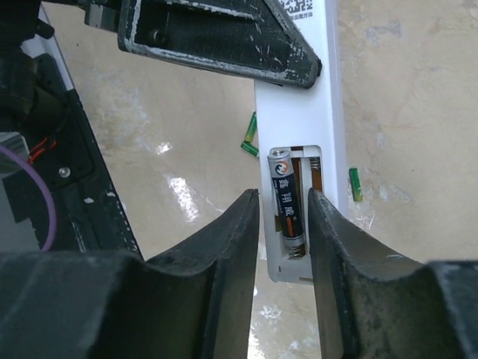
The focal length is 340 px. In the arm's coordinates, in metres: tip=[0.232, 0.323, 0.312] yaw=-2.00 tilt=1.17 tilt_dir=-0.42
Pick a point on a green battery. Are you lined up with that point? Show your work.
Green battery: pixel (355, 176)
Going straight down, the gripper lands at: (282, 195)
Gap right in the picture ≈ 0.085 m
Gap up in the picture ≈ 0.078 m
Picture right, in the arm's axes = (cos(yaw), sin(yaw)) = (cos(-2.00), sin(-2.00)) = (-0.416, -0.909)
Picture up, in the arm's axes = (-sin(yaw), cos(yaw)) = (0.909, -0.416)
Move = gap right × picture right + gap up × picture up = 0.085 × (-0.416, -0.909) + 0.078 × (0.909, -0.416) = (0.036, -0.110) m
New position = tip + move = (0.232, 0.323) + (0.036, -0.110) = (0.268, 0.213) m
Distance to move = √(0.036² + (-0.110)²) = 0.116 m
Lined up (within 0.02 m)? 0.116 ≥ 0.02, so no
